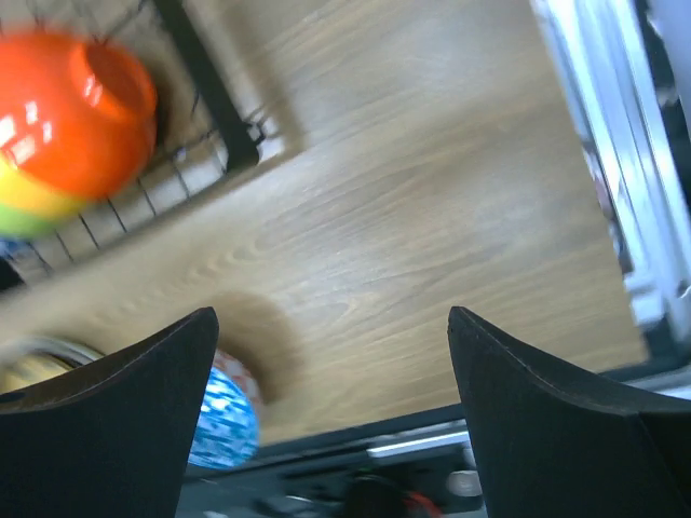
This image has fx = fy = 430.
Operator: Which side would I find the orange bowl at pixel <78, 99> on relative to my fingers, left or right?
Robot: Should be left.
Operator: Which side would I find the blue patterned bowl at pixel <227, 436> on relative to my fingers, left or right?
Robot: Should be left.
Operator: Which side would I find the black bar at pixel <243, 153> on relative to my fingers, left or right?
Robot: Should be left.
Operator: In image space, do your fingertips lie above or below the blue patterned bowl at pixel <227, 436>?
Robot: The fingertips appear above the blue patterned bowl at pixel <227, 436> in the photo.
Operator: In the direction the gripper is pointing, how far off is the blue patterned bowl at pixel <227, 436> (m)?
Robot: 0.038 m.
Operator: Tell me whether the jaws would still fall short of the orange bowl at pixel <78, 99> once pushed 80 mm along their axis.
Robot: Yep
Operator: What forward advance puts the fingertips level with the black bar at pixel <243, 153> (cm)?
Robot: Approximately 15.2 cm.
